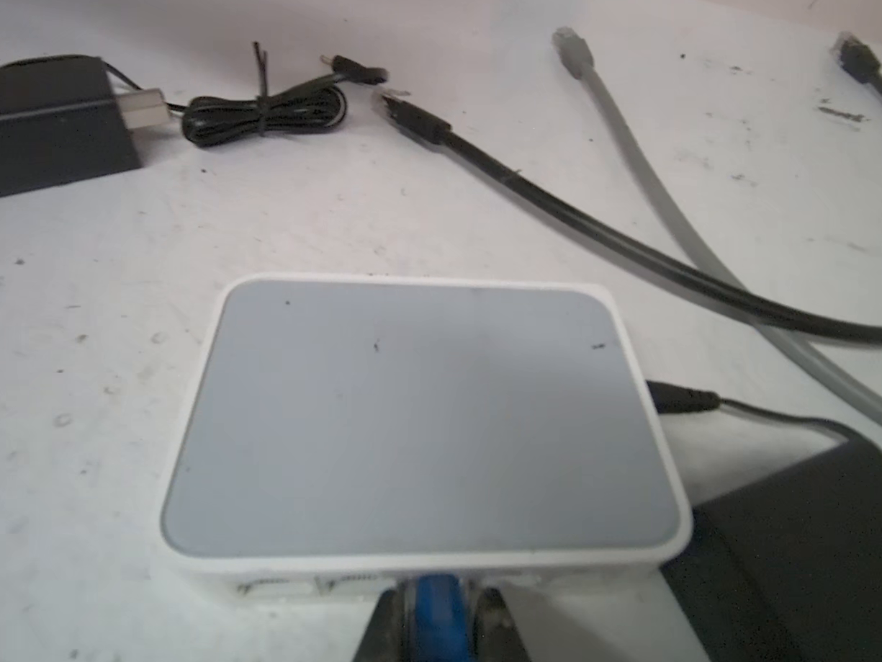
- Which direction, right or left as seen by the camera, moves the black adapter at (837, 569) horizontally farther from the switch at (419, 420)?
- Right
- Scanning upward from the bottom edge of the image, which of the switch at (419, 420) or the blue plug at (437, 652) do you hit last?
- The switch
- If this photo were flipped left to right, would the switch at (419, 420) appear to the left or right of the black adapter at (837, 569)?
- Right
